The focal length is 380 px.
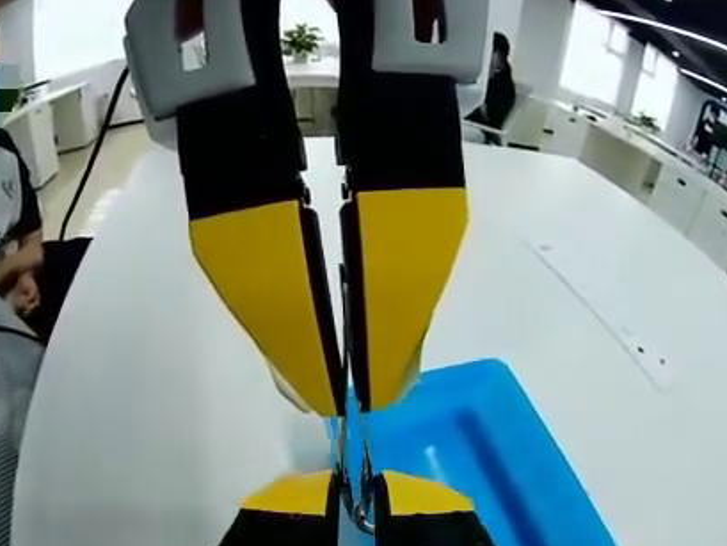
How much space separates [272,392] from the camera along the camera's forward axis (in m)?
0.257

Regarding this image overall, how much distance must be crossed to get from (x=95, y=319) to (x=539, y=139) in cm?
443.6

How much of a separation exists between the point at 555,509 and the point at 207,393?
0.247 m

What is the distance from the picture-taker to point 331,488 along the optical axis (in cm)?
8.8

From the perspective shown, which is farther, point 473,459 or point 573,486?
point 473,459

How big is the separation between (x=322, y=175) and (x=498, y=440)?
0.487 metres

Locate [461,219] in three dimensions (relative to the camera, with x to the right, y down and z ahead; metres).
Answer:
(0.018, -0.010, 0.068)

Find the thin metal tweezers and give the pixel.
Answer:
(354,468)

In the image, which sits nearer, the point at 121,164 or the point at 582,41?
the point at 121,164

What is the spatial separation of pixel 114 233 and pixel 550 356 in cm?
52.7

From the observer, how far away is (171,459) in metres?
0.200

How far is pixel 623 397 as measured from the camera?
0.904ft

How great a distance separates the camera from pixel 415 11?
0.063m

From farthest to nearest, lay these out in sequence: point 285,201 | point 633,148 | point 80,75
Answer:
point 80,75 > point 633,148 > point 285,201

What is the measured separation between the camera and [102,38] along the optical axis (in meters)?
2.903

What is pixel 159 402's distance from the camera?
0.233 meters

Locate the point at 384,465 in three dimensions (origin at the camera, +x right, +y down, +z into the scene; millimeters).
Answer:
(14, 121, 216)

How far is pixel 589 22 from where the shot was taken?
11.543 ft
